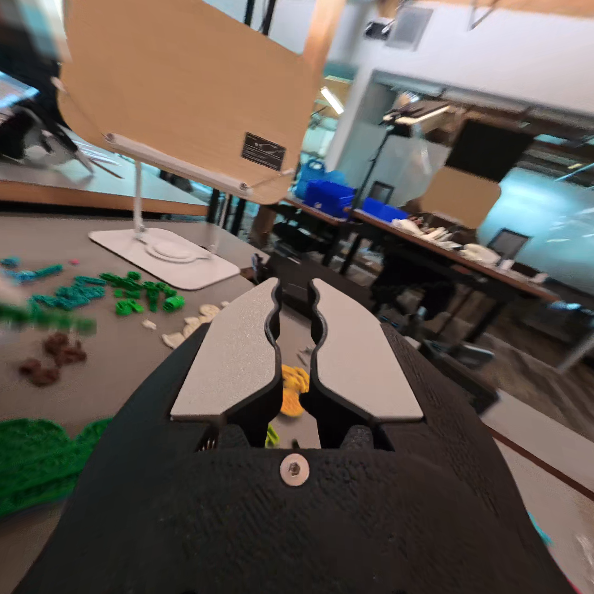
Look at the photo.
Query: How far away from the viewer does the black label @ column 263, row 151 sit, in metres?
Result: 0.417 metres
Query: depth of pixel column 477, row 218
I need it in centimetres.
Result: 131.0 centimetres
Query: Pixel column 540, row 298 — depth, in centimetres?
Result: 135.2 centimetres
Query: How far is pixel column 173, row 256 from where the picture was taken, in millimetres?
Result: 450 millimetres
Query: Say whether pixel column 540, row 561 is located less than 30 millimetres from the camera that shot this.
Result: no
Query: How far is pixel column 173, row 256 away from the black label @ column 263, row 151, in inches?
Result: 9.5 inches
